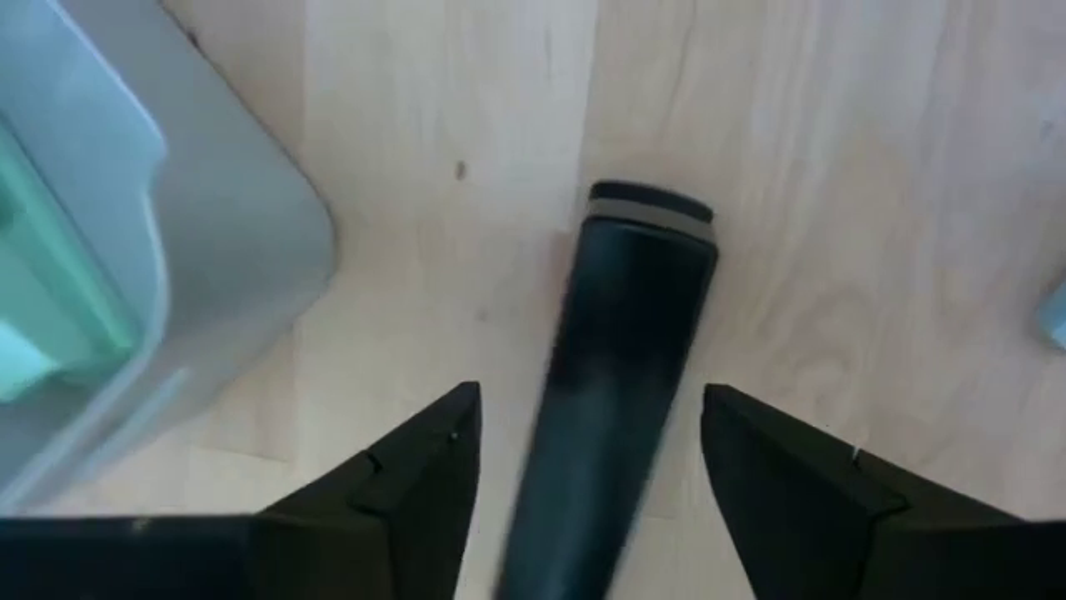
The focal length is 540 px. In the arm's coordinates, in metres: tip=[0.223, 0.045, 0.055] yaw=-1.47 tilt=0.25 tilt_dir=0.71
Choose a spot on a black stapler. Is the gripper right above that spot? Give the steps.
Black stapler: pixel (612, 375)
Spot straight below the gripper: (595, 357)
Gap right in the picture ≈ 0.005 m
Gap up in the picture ≈ -0.004 m
Picture right, in the arm's axes = (cos(yaw), sin(yaw)) = (cos(-1.47), sin(-1.47)) = (0.101, -0.995)
Picture up, in the arm's axes = (-sin(yaw), cos(yaw)) = (0.995, 0.101)
Move = gap right × picture right + gap up × picture up = 0.005 × (0.101, -0.995) + (-0.004) × (0.995, 0.101) = (-0.003, -0.005) m
Goal = tip + move = (0.223, 0.045) + (-0.003, -0.005) = (0.220, 0.040) m
Distance to move = √((-0.003)² + (-0.005)²) = 0.006 m
Lined up (within 0.02 m)? 0.006 < 0.02, so yes
